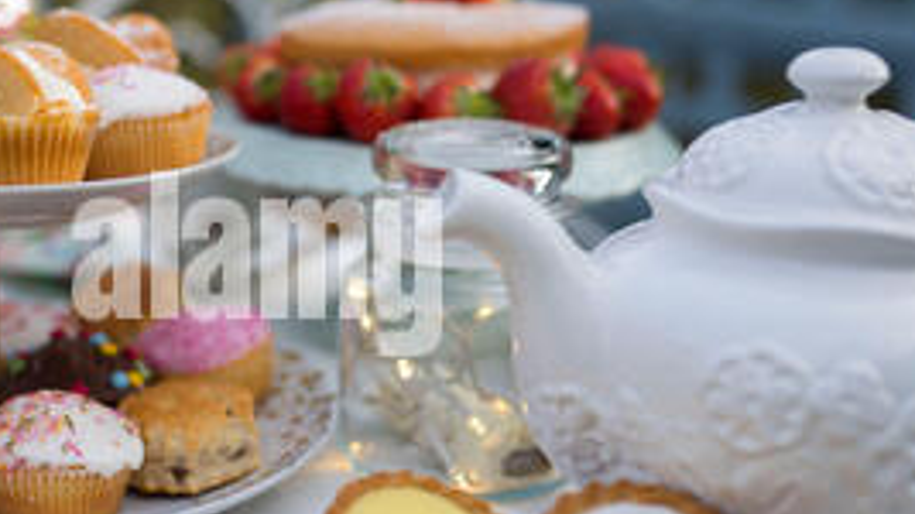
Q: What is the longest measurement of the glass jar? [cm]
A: It's 13.0 centimeters long.
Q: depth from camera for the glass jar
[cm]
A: 84.1 centimeters.
